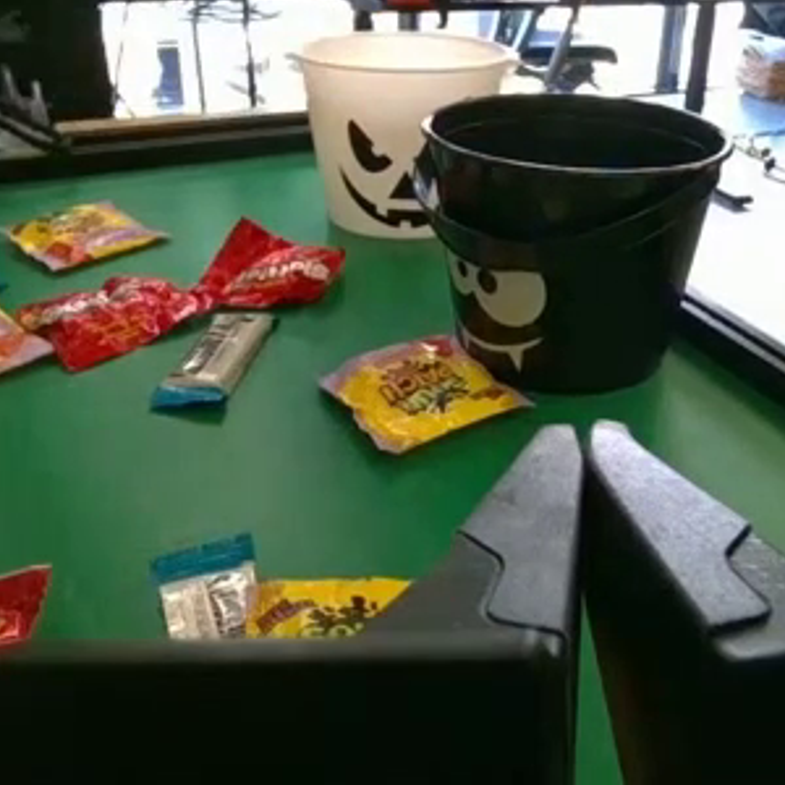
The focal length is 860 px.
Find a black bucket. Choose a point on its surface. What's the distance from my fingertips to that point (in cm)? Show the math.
Where the fingertips would meet: at (591, 464), depth ~ 10.9 cm
Black bucket: at (571, 236), depth ~ 35.7 cm
Forward = object depth - fingertip depth = 35.7 - 10.9 = 24.8 cm
Right of the fingertips ~ 1.6 cm
Down from the fingertips ~ -5.3 cm
Total distance = sqrt(forward**2 + right**2 + down**2) = sqrt(24.8**2 + 1.6**2 + (-5.3)**2) = 25.4 cm
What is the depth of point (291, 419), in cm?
38.2
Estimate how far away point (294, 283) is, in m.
0.48
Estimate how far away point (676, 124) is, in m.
0.44
